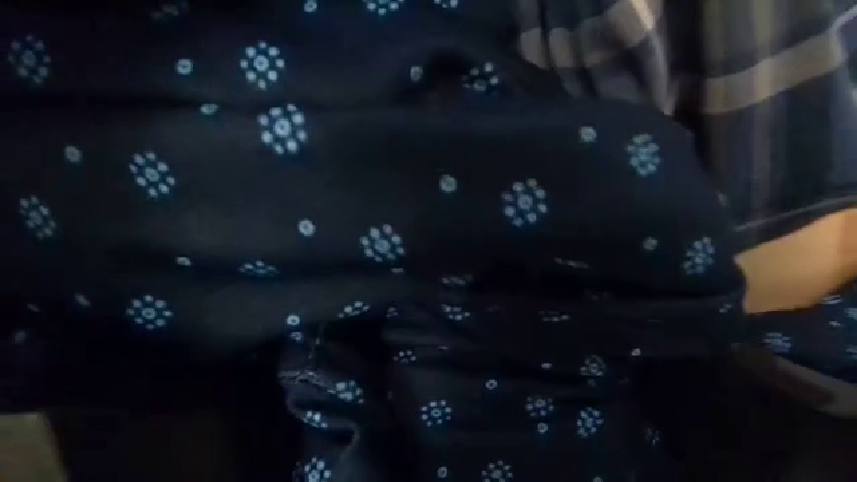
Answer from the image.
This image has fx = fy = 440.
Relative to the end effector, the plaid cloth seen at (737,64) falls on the right.
